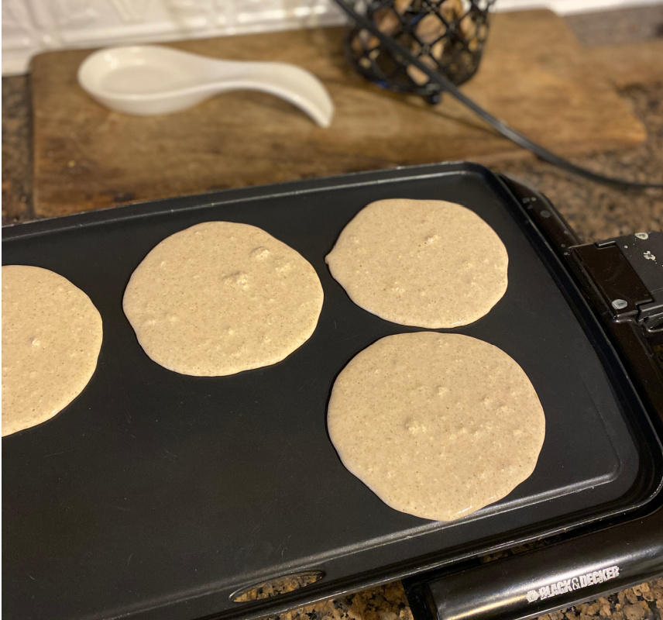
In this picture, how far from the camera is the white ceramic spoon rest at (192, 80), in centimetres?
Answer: I'd say 80.7 centimetres.
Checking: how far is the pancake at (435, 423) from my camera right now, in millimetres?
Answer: Roughly 589 millimetres from the viewpoint.
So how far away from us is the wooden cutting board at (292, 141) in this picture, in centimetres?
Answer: Roughly 79.0 centimetres from the viewpoint.
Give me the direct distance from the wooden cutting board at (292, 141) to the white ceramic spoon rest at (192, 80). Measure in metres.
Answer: The distance is about 0.105 metres.
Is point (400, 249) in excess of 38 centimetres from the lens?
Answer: yes
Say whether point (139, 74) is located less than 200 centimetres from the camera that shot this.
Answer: yes
